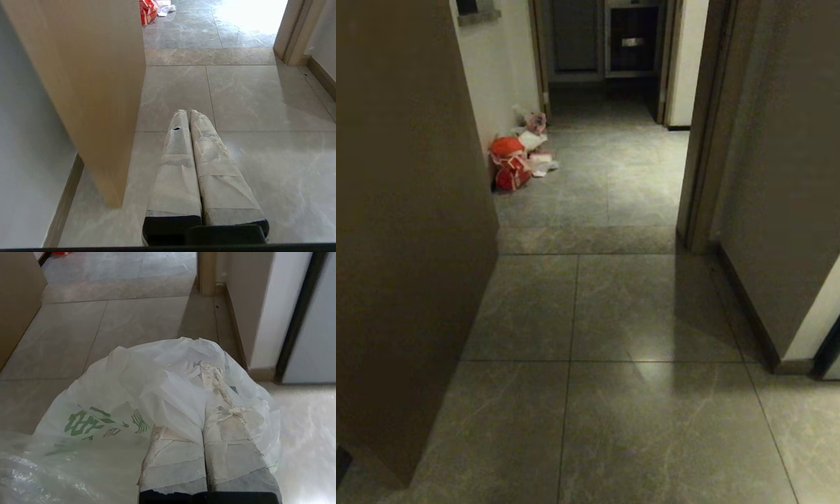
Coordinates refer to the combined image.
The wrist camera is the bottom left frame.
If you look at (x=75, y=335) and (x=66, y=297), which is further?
(x=66, y=297)

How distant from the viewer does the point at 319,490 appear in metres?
0.74

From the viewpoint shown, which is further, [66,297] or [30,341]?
[66,297]

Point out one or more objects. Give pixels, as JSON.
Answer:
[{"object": "trash bag", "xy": [107, 420]}]

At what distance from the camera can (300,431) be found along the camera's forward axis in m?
0.88

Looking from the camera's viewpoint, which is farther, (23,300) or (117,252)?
(117,252)

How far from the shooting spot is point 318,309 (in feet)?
2.44

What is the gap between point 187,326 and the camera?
131.6 cm

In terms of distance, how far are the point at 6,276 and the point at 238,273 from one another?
1.10m

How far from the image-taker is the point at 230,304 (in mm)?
1297

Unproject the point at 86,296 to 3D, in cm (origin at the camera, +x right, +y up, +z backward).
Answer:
(-49.7, 49.3, -159.5)

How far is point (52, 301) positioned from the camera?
1592mm

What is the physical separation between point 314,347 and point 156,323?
76.6 cm

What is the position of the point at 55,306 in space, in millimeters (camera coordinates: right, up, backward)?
(-669, 424, -1554)

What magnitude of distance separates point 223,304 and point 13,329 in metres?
1.09

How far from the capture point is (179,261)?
181.0 cm

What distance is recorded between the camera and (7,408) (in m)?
1.06

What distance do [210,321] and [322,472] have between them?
84.1 cm
